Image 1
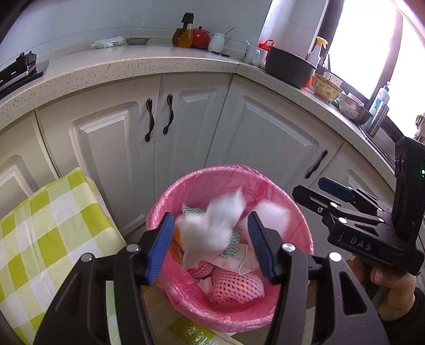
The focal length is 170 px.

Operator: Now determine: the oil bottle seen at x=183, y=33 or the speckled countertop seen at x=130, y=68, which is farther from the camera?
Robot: The oil bottle.
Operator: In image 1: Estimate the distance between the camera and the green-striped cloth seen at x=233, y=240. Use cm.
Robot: ~26.4 centimeters.
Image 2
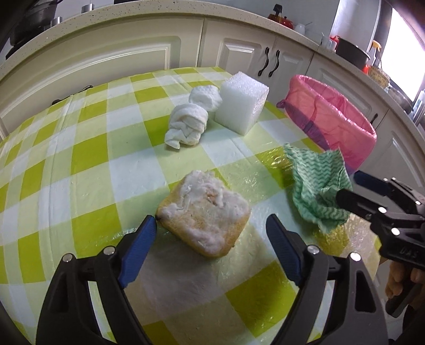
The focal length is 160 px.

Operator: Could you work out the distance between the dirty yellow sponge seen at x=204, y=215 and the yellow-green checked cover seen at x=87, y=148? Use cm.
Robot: ~18.0 centimeters.
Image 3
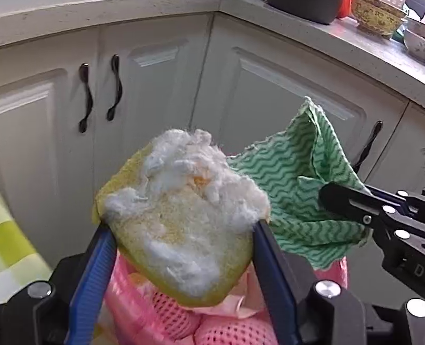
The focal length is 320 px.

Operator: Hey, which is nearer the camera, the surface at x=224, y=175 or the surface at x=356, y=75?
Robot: The surface at x=224, y=175.
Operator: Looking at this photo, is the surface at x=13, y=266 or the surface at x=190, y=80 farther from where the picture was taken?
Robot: The surface at x=190, y=80.
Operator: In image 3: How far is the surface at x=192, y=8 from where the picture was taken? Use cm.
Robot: ~54.1 centimeters.
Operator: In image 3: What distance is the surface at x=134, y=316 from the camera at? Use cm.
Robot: ~20.8 centimeters.
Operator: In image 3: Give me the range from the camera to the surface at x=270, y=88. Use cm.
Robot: ~65.8 centimeters.
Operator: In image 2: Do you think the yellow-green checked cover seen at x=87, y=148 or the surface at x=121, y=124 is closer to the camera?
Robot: The yellow-green checked cover seen at x=87, y=148.
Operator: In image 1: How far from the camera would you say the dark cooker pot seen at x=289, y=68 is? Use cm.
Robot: ~40.9 centimeters.
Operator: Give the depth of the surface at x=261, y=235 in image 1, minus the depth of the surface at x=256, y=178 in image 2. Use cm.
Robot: -9.2 centimeters.
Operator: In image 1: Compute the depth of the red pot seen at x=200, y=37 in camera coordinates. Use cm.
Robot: ~62.4 centimeters.
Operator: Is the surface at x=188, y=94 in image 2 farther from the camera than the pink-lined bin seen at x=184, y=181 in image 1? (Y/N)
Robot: Y.
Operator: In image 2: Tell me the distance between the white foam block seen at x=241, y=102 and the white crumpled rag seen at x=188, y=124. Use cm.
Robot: ~7.1 centimeters.
